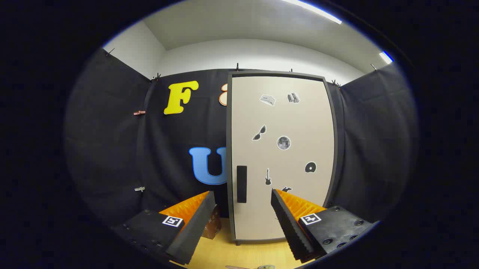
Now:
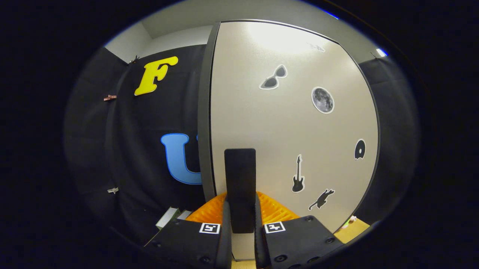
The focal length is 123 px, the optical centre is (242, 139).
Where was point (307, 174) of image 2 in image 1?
[272, 177]
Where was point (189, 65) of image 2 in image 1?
[208, 91]
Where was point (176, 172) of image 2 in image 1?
[200, 175]
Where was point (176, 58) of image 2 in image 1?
[196, 83]
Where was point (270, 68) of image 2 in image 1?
[258, 128]
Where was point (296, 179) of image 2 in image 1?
[267, 179]
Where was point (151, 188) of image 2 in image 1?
[177, 187]
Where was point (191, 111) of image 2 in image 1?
[213, 131]
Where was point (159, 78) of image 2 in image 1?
[185, 101]
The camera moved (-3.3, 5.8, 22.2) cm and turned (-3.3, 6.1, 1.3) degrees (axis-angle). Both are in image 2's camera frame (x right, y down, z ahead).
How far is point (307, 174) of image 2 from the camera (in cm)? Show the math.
Match in image 1: (272, 177)
Lens distortion: too large to triangulate
Depth by eye ≈ 14.9 cm
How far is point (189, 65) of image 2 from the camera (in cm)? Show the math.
Match in image 1: (208, 91)
Lens distortion: too large to triangulate
Depth by eye ≈ 54.6 cm
